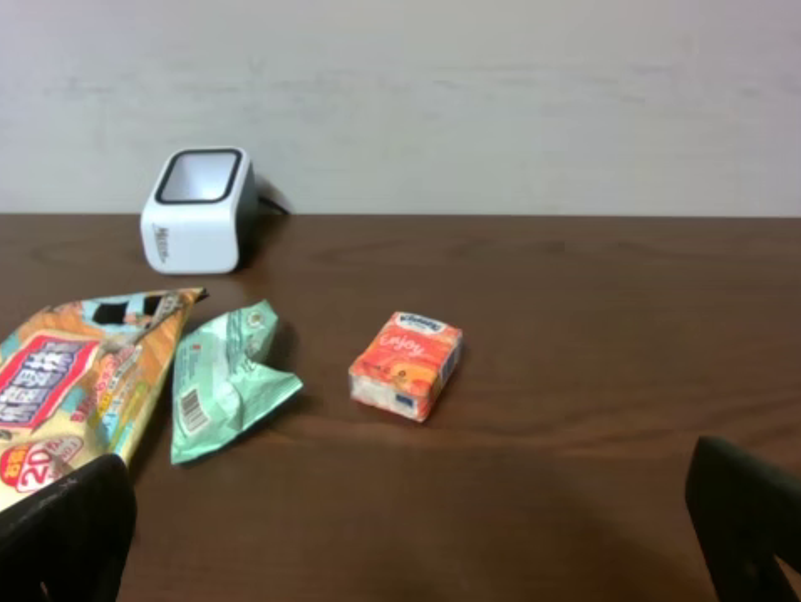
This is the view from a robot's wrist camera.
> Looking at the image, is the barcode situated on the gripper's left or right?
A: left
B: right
A
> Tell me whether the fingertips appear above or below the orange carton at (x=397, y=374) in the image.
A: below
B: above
A
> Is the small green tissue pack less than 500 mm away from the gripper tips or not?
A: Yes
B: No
A
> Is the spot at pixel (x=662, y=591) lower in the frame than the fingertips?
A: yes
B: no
A
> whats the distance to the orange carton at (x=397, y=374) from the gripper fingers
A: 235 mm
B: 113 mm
A
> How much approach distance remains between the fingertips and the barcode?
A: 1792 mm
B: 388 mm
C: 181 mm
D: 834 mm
C
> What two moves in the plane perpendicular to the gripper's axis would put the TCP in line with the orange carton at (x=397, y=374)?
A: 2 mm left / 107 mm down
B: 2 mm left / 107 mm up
A
